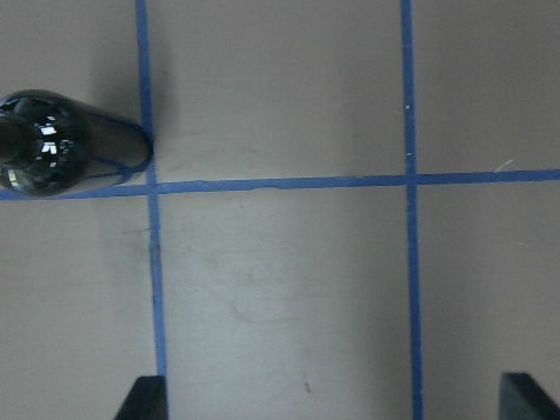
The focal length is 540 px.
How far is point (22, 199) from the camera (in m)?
0.511
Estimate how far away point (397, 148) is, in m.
0.500
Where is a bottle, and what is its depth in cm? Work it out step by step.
Pixel: (44, 145)
Endpoints: (14, 191), (47, 90)
Span in pixels = √((47 − 14)² + (191 − 90)²) = 106 px
Real span ≈ 6.8 cm
Depth = focal length × real span ÷ span in pixels = 540 × 6.8 ÷ 106 = 34.6 cm
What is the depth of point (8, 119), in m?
0.316
